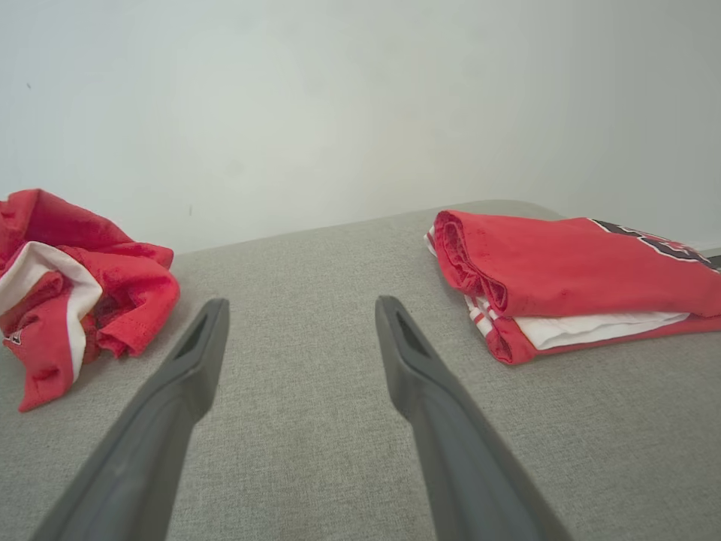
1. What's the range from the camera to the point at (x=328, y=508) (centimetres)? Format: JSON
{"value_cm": 16.7}
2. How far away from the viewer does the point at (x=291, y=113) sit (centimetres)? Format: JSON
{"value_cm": 55.7}
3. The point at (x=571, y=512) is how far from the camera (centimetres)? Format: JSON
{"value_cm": 16.4}
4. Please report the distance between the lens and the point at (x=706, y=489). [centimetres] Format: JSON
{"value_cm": 17.1}
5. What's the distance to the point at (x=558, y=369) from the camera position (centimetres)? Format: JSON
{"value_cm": 23.1}
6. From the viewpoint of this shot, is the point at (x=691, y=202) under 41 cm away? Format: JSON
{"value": false}
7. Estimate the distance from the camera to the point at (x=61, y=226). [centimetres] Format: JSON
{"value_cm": 24.2}
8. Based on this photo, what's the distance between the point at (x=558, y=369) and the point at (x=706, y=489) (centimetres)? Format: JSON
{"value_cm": 8.0}
